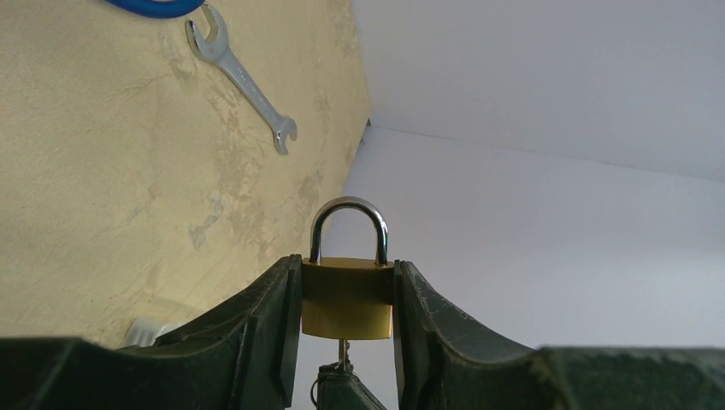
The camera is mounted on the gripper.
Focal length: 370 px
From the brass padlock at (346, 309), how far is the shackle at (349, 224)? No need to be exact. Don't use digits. sixty-five centimetres
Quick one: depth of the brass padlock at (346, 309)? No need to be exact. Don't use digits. fourteen centimetres
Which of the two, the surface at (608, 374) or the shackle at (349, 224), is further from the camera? the shackle at (349, 224)
